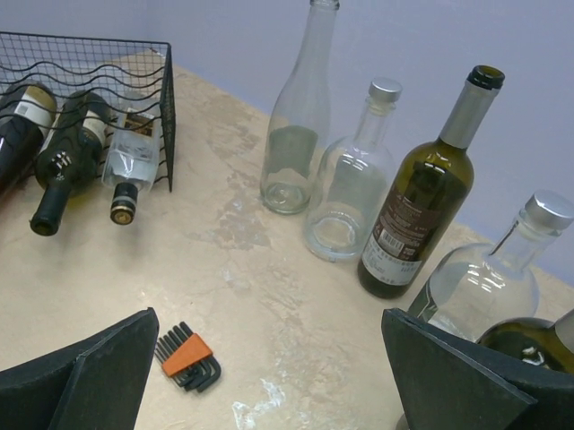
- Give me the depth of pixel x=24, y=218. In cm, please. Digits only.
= 51.2
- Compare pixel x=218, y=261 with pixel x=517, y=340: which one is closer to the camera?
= pixel x=517, y=340
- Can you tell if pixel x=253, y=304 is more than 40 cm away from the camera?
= yep
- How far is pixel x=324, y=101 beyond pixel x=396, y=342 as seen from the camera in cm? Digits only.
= 36.4
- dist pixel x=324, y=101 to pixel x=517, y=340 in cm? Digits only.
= 34.7
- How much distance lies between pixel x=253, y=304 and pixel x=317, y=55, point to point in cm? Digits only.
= 30.4
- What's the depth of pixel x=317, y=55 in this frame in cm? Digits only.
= 45.1
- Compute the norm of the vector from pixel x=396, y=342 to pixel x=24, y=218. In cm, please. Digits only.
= 54.9
